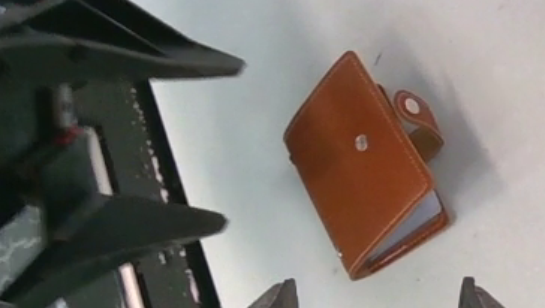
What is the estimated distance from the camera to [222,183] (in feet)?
1.502

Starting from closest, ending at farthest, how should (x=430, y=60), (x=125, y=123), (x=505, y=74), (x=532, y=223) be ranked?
1. (x=532, y=223)
2. (x=505, y=74)
3. (x=430, y=60)
4. (x=125, y=123)

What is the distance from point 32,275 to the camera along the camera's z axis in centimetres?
31.7

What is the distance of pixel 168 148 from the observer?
504 millimetres

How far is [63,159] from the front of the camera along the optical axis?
1.119 feet

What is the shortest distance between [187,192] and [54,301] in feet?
0.545

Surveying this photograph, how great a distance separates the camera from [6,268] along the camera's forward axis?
56.6 centimetres

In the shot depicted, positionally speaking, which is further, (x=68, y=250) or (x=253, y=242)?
(x=253, y=242)

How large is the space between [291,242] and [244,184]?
0.058m

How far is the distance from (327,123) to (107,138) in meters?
0.223

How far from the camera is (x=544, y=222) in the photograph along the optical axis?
319mm

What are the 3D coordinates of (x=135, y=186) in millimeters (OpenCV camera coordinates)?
(-99, 25, 504)

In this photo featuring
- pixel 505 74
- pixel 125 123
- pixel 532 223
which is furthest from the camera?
pixel 125 123

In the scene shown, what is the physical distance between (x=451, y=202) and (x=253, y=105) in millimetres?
165

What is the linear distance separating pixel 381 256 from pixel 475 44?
0.443ft

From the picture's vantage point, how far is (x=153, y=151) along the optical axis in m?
0.503

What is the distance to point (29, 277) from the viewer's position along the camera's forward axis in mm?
315

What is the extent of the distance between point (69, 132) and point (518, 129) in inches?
9.24

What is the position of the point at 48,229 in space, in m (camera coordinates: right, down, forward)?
(-0.109, 0.039, 0.340)

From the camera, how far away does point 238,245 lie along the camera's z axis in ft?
1.428

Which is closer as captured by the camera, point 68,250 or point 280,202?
point 68,250

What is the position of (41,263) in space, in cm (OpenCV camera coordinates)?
(-10.8, 5.3, 32.4)

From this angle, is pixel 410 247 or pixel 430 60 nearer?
pixel 410 247
